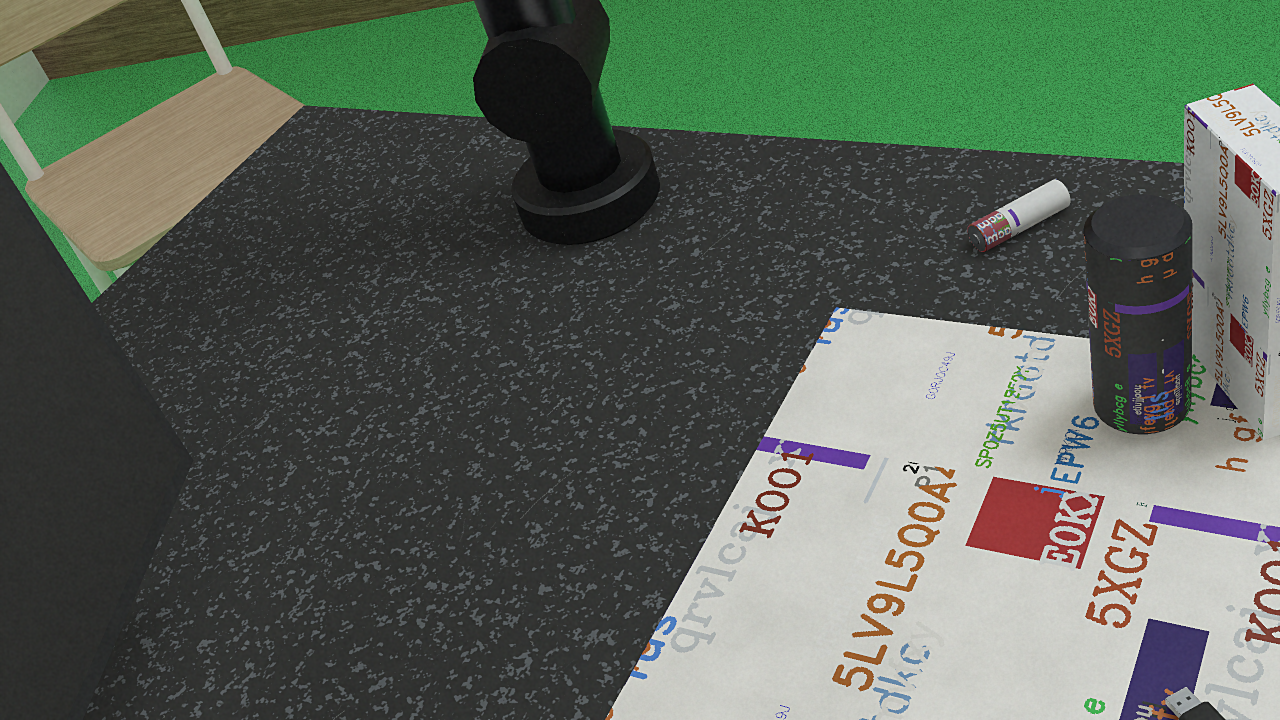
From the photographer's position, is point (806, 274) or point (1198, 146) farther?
point (806, 274)

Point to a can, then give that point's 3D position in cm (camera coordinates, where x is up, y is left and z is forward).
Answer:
(1140,312), at (2.5, -26.0, 72.5)

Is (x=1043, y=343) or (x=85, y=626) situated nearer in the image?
(x=85, y=626)

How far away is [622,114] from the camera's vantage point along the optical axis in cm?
299.7

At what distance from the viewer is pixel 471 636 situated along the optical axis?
80.0 centimetres

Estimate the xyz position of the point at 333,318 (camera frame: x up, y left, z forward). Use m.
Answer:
(0.032, 0.236, 1.076)

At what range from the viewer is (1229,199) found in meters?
0.71

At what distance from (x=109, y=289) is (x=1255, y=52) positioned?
2.18 metres

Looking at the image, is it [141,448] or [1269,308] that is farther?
[141,448]

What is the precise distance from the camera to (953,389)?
0.85 m

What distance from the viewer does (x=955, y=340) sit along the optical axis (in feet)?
2.90

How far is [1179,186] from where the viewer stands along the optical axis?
94.3 cm

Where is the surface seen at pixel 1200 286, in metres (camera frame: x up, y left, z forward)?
(0.041, -0.314, 0.781)

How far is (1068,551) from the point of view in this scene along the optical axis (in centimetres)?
74.0

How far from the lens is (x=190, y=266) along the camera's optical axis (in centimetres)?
118.8

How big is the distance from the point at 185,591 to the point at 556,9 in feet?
1.52

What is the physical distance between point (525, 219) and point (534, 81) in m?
0.13

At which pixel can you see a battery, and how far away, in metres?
[1018,215], 0.934 metres

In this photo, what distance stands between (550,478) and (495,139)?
1.436 feet
